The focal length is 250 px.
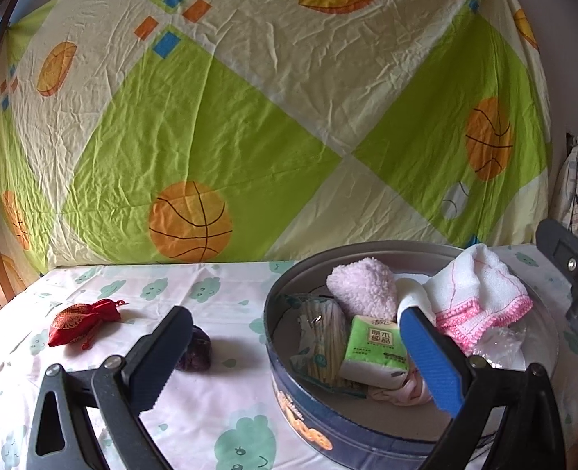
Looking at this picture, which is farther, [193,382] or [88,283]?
[88,283]

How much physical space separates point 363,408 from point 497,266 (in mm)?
192

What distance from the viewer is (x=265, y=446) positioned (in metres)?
0.13

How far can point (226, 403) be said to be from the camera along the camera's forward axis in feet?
0.56

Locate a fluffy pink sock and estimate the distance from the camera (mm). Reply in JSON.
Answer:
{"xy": [364, 285], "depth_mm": 210}

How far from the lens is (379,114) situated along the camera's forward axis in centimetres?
31.7

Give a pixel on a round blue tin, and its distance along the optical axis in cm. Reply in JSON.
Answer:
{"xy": [343, 441], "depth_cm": 9.8}

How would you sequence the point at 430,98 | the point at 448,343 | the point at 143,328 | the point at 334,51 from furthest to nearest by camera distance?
the point at 430,98
the point at 334,51
the point at 143,328
the point at 448,343

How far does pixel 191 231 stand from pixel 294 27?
352mm

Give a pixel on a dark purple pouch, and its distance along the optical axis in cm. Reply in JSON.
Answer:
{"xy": [196, 350], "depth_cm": 19.7}

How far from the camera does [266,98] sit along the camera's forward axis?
0.30 metres

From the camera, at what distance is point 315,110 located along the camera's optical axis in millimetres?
316

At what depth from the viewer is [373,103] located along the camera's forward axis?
1.017ft

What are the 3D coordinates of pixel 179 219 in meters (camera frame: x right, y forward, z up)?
(-0.173, 0.368, 0.025)

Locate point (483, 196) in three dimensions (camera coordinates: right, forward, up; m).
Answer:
(0.369, 0.368, 0.075)

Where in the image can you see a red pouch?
[83, 320]

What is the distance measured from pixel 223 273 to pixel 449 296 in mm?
326

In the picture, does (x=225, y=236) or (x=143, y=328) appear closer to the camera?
(x=143, y=328)

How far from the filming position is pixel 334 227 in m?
0.41

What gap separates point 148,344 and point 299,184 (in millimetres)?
316

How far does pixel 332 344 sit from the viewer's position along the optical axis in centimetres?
18.4

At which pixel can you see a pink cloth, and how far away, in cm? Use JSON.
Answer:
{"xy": [401, 393], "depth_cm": 14.2}

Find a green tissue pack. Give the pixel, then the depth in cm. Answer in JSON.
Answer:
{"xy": [374, 346], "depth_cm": 16.8}
